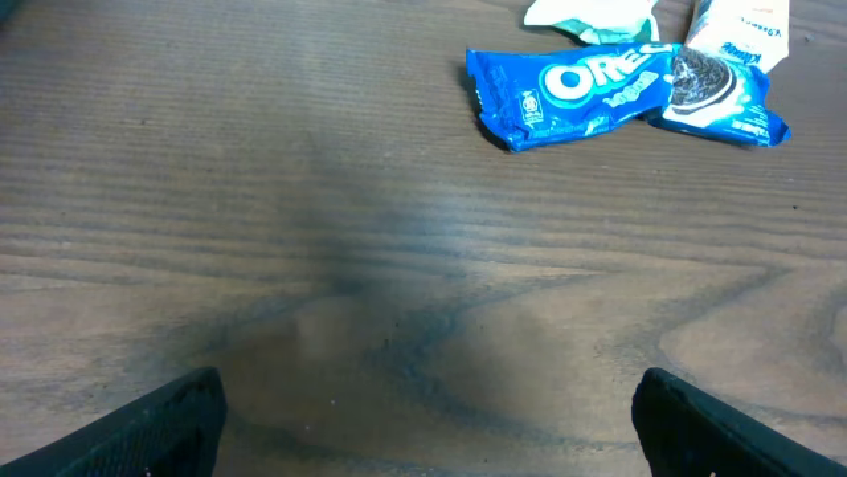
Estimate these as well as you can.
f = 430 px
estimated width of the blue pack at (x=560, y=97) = 0.049 metres.
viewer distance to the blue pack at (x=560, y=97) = 0.216 metres.
